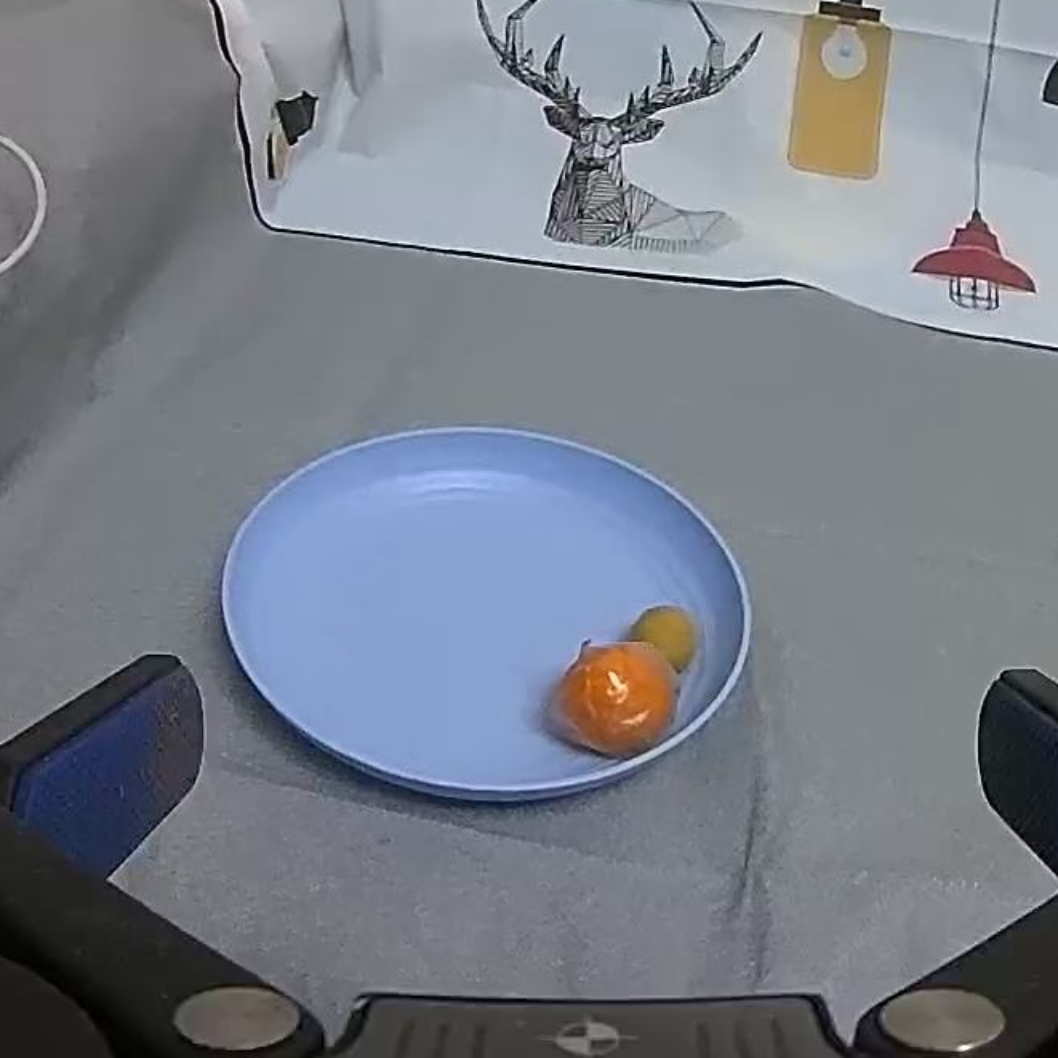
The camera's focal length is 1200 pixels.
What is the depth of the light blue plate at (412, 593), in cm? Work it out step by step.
Physical span ≈ 19.9 cm
Edges: (224, 614), (749, 614)
Span in pixels = 749 - 224 = 525 px
Depth = focal length · physical span / span in pixels = 1200 · 19.9 / 525 = 45.5 cm
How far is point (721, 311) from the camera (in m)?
0.682
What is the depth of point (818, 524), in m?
0.533
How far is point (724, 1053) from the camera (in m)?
0.056
